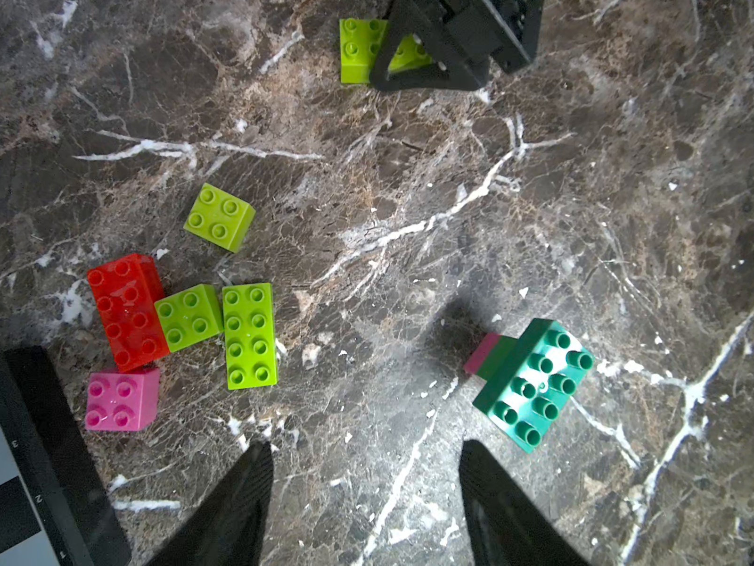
**Question:** Relative to where the pink brick @ (121, 407) is in the frame, is the green toy block @ (219, 219) up or down?
**Answer:** up

**Question:** Considering only horizontal position, should the pink brick @ (121, 407) be moved right or left to be centred in the frame?
**Answer:** right

**Question:** Is the green toy block @ (219, 219) currently positioned left of the claw? (yes/no)
**Answer:** yes

